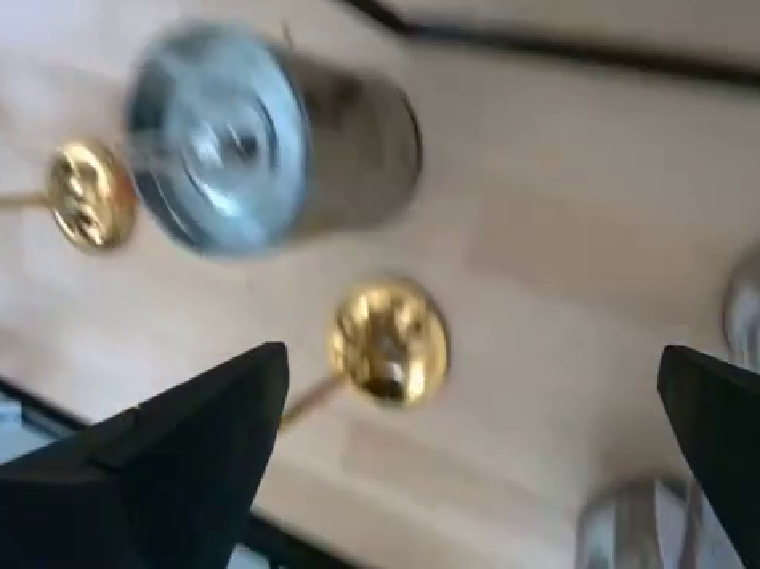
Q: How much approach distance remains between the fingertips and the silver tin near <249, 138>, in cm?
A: 7.3 cm
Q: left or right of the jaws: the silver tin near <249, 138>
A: Left
